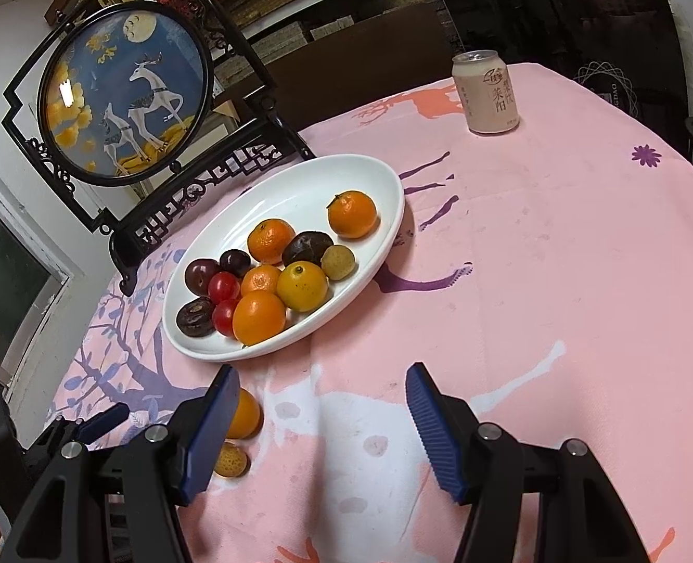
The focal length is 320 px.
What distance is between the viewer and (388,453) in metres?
0.15

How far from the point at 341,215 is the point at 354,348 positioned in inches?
4.24

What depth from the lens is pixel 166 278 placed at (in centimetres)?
40.1

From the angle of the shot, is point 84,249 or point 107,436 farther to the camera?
point 84,249

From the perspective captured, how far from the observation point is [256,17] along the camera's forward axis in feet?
2.62

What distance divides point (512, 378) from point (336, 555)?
13.1 cm

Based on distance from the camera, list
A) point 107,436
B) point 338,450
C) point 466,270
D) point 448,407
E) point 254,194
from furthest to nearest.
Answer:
point 254,194
point 107,436
point 466,270
point 338,450
point 448,407

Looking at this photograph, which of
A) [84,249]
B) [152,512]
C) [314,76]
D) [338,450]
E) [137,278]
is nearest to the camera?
[152,512]

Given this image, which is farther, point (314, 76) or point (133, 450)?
point (314, 76)

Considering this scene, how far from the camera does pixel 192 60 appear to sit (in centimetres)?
35.1

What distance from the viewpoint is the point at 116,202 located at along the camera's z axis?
120.4 centimetres

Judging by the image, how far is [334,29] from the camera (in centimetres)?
86.7

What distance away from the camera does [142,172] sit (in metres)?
0.41

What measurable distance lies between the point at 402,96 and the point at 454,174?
1.007 feet

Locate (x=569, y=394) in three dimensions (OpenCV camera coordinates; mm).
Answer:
(114, 56, 126)

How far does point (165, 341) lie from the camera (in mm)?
301

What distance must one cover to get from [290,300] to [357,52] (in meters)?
1.03

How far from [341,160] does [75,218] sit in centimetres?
134.9

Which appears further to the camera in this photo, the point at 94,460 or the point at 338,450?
the point at 338,450

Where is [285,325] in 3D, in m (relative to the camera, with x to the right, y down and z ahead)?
(-0.046, 0.033, 0.235)

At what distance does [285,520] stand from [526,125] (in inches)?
16.63

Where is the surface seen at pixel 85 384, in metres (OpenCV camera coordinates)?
(-0.390, 0.155, 0.343)

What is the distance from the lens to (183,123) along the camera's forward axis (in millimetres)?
403
